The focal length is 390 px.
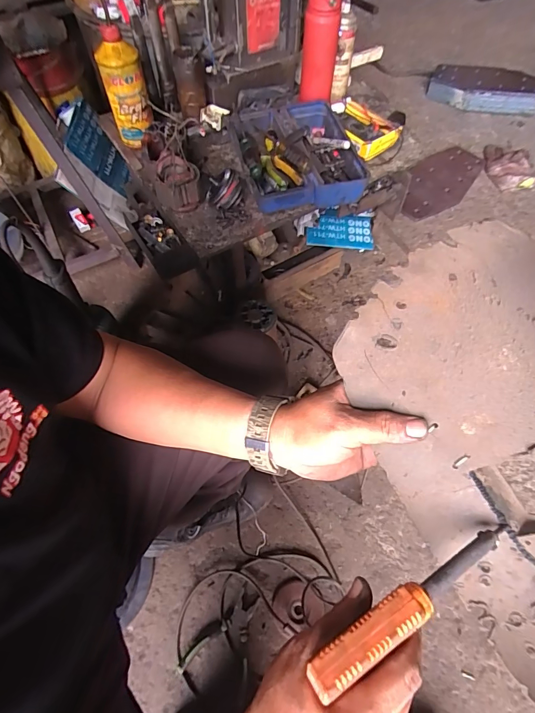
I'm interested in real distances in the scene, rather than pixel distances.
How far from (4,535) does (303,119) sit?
981 mm

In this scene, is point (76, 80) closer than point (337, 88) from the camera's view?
No

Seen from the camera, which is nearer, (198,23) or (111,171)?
(198,23)

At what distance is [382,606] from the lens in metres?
0.254

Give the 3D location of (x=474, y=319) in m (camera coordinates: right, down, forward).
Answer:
(0.133, -0.024, 0.251)

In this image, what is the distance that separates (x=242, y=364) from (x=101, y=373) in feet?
0.516

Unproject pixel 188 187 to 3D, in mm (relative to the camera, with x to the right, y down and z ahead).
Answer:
(-157, -339, 781)

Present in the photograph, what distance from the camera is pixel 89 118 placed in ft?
3.552

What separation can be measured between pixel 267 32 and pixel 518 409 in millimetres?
997

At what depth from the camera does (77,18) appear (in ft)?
3.437

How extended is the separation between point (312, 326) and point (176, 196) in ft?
1.544

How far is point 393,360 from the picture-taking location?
30.4cm

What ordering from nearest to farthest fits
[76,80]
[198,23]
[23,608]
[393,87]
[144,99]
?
[23,608]
[144,99]
[198,23]
[76,80]
[393,87]

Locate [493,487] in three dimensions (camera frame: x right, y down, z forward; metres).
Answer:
(0.169, 0.098, 0.292)

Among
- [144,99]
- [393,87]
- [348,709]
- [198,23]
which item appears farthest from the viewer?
[393,87]

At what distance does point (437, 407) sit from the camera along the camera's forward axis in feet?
0.960

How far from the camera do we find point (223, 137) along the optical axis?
910mm

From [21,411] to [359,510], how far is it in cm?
71.7

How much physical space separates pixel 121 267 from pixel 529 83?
1.696 m

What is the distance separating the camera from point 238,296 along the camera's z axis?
91.1 centimetres

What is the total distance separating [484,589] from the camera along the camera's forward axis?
0.296 metres

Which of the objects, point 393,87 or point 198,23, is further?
point 393,87

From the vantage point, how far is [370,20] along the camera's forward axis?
6.601ft
